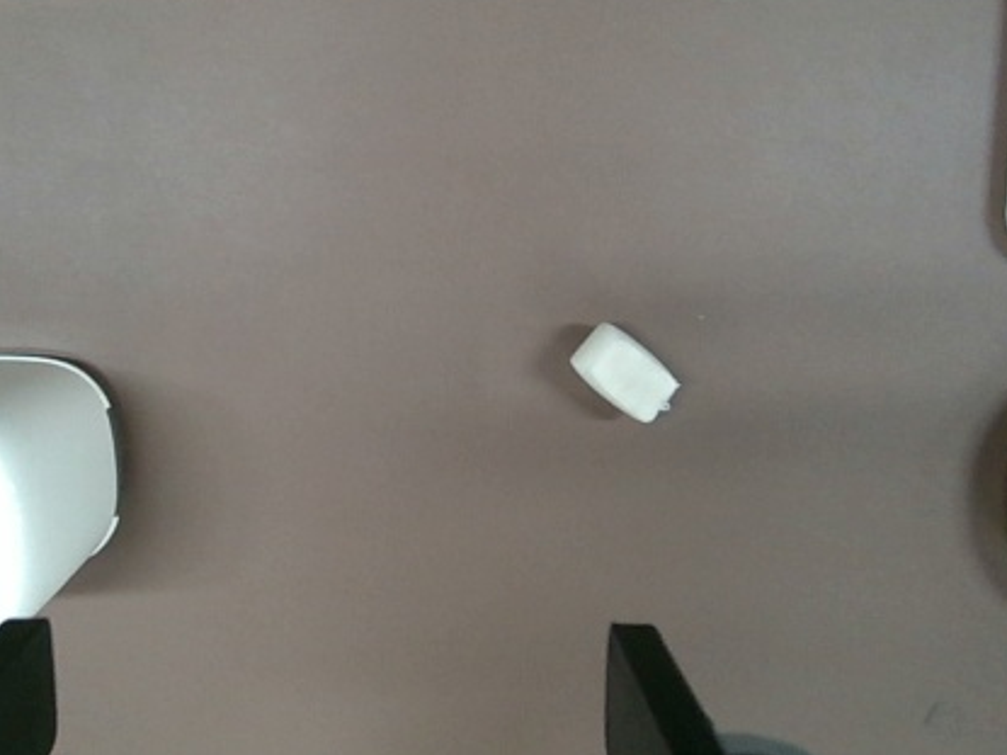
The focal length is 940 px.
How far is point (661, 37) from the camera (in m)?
0.58
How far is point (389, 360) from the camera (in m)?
0.60
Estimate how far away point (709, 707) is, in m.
0.63
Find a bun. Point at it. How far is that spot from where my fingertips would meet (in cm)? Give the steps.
Where the fingertips would meet: at (329, 679), depth ≈ 16.4 cm
Bun: at (629, 375), depth ≈ 56.5 cm
Forward = object depth − fingertip depth = 56.5 − 16.4 = 40.1 cm
Right of the fingertips ≈ 15.5 cm
Down from the fingertips ≈ -3.1 cm
Distance = √(forward² + right² + down²) = √(40.1² + 15.5² + (-3.1)²) = 43.1 cm
